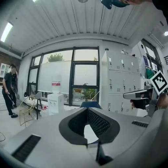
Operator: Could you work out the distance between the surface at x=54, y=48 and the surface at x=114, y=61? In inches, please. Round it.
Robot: 95 in
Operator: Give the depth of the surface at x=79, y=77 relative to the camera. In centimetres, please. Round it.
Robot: 173 cm
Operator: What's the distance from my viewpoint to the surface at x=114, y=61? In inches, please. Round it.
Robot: 34 in
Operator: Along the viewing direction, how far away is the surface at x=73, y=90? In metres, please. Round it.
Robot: 1.76 m
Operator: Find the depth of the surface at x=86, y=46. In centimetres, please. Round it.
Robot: 173 cm
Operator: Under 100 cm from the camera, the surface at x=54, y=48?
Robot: no
